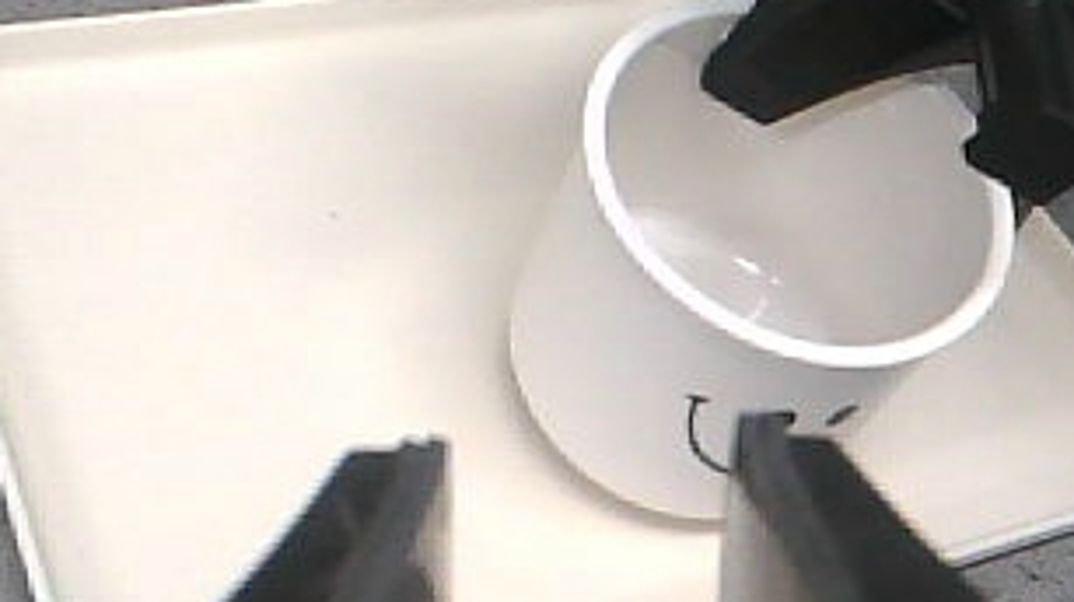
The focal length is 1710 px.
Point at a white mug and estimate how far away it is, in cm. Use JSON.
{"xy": [722, 264], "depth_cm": 41.7}
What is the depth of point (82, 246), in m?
0.41
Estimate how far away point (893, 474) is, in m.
0.43
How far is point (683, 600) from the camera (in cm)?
37.9
